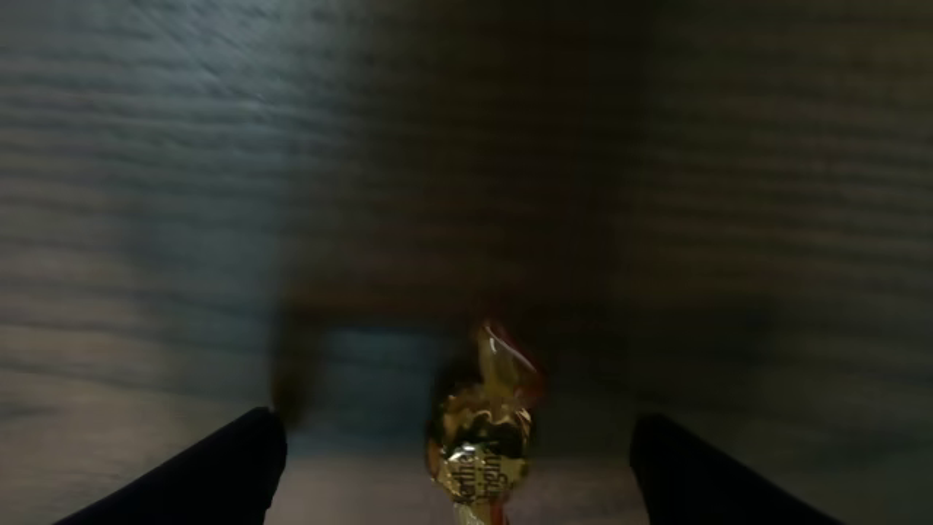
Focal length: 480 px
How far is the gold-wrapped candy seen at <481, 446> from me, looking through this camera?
About 9 centimeters.
